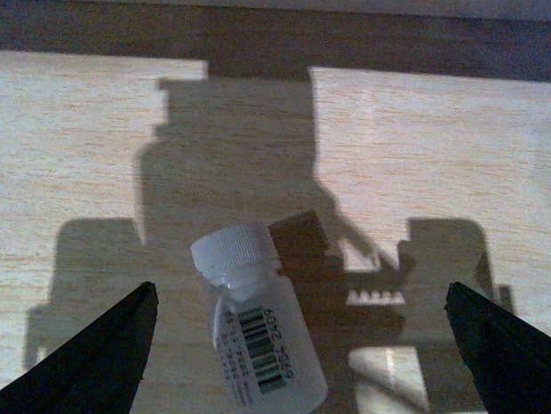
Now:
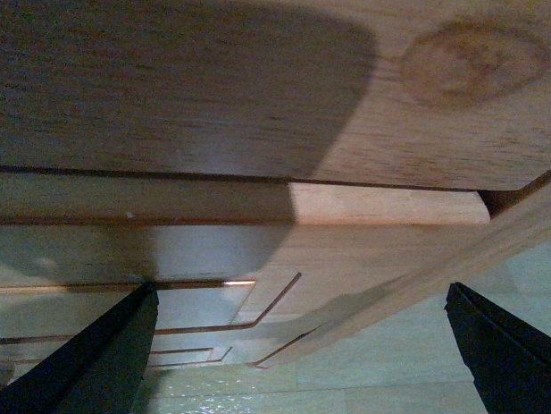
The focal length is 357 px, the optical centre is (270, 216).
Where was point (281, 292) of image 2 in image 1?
out of view
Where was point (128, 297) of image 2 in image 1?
on the gripper
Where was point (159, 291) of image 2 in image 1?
on the gripper
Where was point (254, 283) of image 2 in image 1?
out of view
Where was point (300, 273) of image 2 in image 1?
out of view
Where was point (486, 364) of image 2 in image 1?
on the gripper
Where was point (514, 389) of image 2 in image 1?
on the gripper
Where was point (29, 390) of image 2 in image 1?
on the gripper
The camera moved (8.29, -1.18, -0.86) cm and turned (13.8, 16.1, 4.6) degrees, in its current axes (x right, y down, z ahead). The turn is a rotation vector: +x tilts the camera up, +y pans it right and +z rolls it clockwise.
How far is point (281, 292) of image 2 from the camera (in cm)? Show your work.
Match in image 1: out of view, so can't triangulate
Depth: about 12.0 cm
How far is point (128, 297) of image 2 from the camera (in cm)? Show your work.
Match in image 1: it moves with the camera, so can't triangulate
Depth: about 9.0 cm
